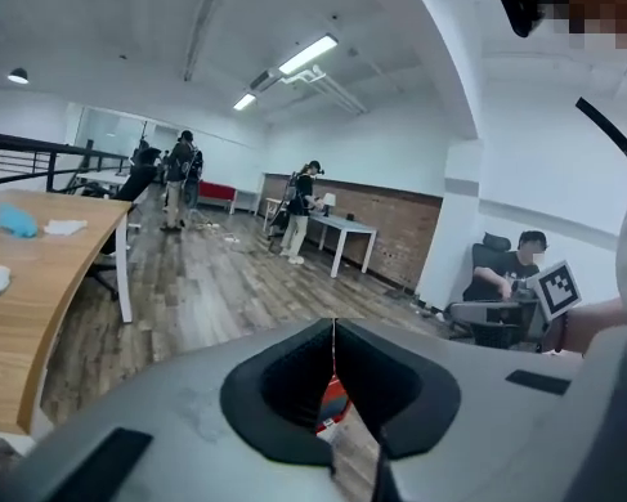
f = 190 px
[request] Find the depth of the point at [379, 225]. (Unit: meters) Digits only.
[reply] 2.97
[request] what is distance between the point at [448, 169] and the point at [379, 225]
(Unit: meters) Digits only.
[reply] 1.37
[request] Not the pixel distance, the real one: how far is the point at [204, 124] from the point at [180, 165] in meters? Digits only.
[reply] 2.79
[request] Give the 3D distance separating the point at [250, 158] and the point at [298, 211]. (Unit: meters) Digits only.
[reply] 3.75
[request] Does the gap between the lens and the point at [204, 124] exceed 2 m?
[reply] yes
[request] So how far away from us is the point at [448, 169] in this picture in meters? Digits only.
[reply] 1.82
